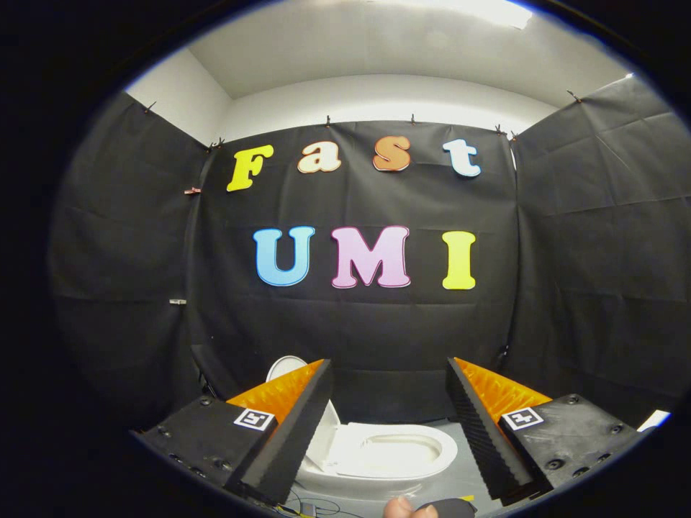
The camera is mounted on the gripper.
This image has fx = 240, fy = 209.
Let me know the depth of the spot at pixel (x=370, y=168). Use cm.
About 113.1 cm.

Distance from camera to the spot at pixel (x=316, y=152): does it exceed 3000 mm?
No.

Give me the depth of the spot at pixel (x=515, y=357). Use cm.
Around 85.8 cm.

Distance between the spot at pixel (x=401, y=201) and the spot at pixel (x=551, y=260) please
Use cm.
Roughly 78.2 cm.

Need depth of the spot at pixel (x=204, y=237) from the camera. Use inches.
It's 48.7 in away.

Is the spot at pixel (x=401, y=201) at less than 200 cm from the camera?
Yes.

